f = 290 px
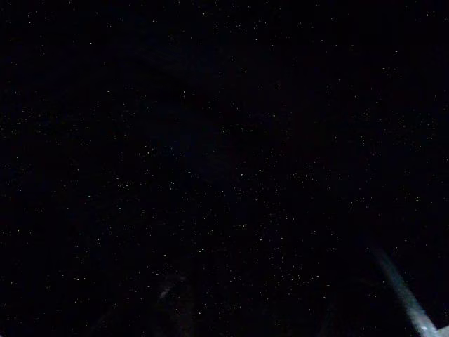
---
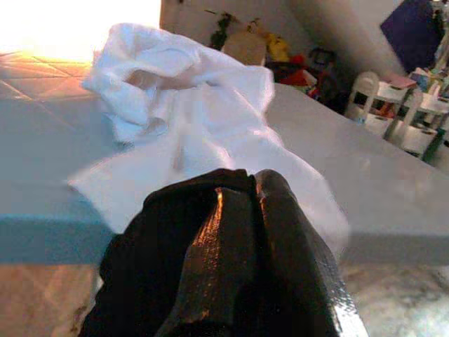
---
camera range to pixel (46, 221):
178 millimetres
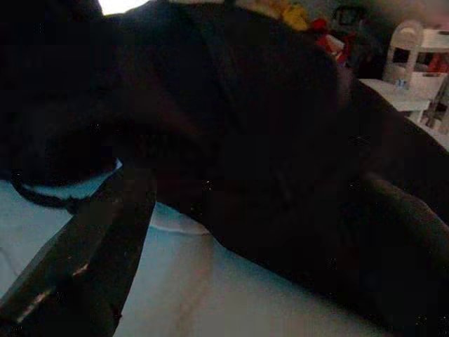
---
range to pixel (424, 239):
65 millimetres
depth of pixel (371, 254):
80 millimetres
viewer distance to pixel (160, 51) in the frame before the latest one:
325 millimetres
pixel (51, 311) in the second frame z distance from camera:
842 millimetres
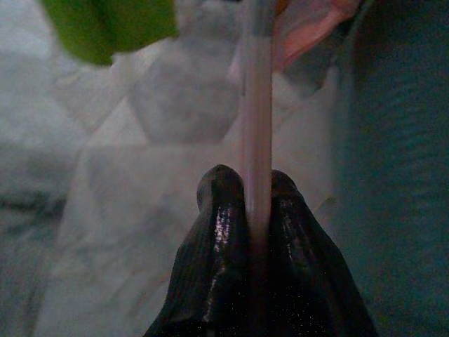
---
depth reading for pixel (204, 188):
82 millimetres
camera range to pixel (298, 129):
828 millimetres
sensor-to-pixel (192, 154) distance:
742 millimetres
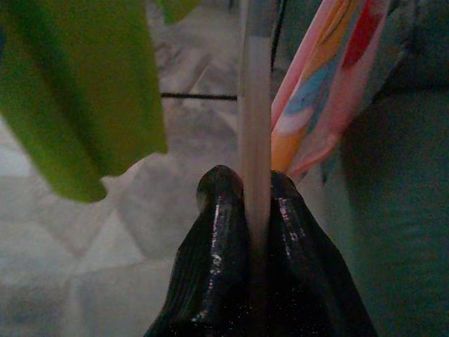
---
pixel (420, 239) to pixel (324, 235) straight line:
439 millimetres
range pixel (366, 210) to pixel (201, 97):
665 millimetres
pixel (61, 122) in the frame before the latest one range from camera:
734 millimetres
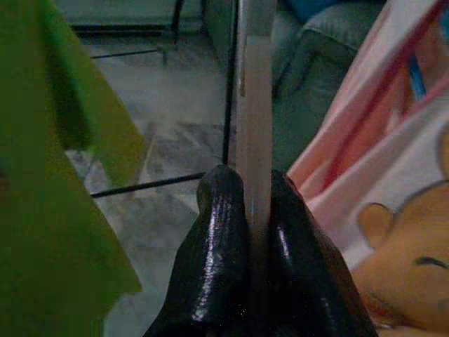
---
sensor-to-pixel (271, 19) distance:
74 millimetres
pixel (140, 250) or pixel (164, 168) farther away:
pixel (164, 168)
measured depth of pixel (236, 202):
69 millimetres
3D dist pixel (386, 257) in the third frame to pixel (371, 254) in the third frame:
5 millimetres
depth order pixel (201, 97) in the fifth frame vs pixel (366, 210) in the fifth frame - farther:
pixel (201, 97) in the fifth frame
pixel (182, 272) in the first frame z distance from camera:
78 millimetres
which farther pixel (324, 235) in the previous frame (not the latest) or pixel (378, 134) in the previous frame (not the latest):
pixel (378, 134) in the previous frame (not the latest)
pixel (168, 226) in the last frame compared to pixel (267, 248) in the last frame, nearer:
pixel (267, 248) in the last frame
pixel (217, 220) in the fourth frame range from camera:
66 millimetres
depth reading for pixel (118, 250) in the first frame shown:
88 millimetres
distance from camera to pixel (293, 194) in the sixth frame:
73 millimetres
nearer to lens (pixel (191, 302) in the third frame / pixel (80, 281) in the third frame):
pixel (80, 281) in the third frame
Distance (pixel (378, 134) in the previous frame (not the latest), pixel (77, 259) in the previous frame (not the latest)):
729 millimetres
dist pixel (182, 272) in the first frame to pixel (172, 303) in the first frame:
13 millimetres
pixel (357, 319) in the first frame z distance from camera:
59 millimetres
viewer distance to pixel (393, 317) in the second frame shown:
1074 millimetres
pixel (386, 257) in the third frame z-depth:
75 millimetres
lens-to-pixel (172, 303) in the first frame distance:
65 millimetres
